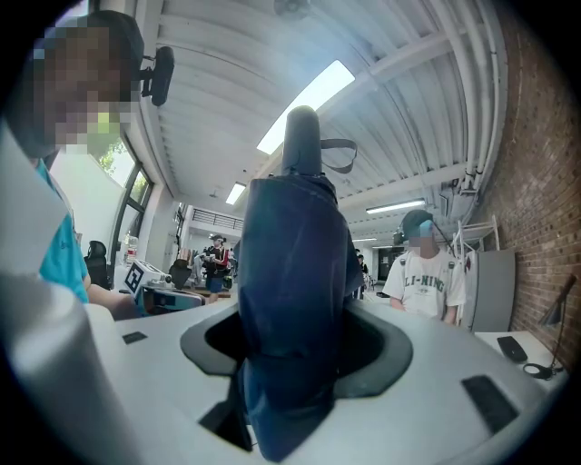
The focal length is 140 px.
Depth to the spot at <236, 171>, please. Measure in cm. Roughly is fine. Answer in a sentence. Measured from the camera, the spot at <236, 171> is 251 centimetres away.
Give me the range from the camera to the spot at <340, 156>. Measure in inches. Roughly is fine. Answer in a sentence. Looking through the camera, the spot at <340, 156> is about 74 inches away.
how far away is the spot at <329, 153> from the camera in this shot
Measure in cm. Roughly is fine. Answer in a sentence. From the viewpoint of this photo, the spot at <329, 153> is 185 centimetres away.
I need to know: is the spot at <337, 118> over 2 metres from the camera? no
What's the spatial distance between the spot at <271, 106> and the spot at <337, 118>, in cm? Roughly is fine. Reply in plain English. Straight-line distance, the spot at <271, 106> to the spot at <337, 118>: 76 centimetres.
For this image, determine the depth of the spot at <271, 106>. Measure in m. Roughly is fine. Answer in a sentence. The spot at <271, 106> lies at roughly 1.22 metres from the camera.
